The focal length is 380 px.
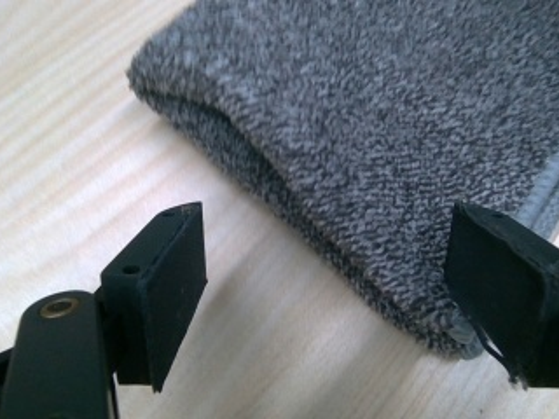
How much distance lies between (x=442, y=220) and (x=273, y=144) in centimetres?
5.1

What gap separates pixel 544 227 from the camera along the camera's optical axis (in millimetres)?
101

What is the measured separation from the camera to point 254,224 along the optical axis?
0.408ft

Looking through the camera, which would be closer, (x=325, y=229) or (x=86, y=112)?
(x=325, y=229)

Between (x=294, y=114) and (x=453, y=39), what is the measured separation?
2.87 inches

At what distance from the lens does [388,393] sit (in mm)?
104

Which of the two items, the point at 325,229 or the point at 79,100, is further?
the point at 79,100

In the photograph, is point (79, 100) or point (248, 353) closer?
point (248, 353)

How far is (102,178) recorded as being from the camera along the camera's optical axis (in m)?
0.131

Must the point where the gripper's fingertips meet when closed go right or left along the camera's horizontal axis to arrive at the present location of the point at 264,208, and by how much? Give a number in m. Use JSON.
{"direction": "left", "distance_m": 0.019}

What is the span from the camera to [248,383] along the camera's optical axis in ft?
0.347

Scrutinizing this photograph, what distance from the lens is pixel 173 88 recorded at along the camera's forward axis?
119 millimetres

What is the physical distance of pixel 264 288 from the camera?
116 millimetres

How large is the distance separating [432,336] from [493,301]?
35mm

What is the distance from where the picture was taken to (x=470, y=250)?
0.082 metres

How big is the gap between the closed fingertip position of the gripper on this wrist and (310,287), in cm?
1.7

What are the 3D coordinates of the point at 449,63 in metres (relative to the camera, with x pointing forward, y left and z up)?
(0.133, -0.061, 0.052)

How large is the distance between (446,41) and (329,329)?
111 millimetres

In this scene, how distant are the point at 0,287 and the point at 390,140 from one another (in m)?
0.128

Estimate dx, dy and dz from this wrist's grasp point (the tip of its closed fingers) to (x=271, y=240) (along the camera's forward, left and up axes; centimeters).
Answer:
(0.9, 1.6, -0.2)

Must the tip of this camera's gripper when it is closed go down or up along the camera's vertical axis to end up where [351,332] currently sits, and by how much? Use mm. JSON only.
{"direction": "down", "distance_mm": 29}

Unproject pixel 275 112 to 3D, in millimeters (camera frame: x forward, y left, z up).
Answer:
(113, 1, 29)

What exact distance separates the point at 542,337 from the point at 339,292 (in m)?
0.059

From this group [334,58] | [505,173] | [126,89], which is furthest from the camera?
[126,89]

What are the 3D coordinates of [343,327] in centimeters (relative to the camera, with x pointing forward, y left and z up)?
(11.1, -1.9, -3.5)

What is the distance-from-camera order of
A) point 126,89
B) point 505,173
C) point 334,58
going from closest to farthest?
point 505,173, point 334,58, point 126,89

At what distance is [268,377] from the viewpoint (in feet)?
0.349
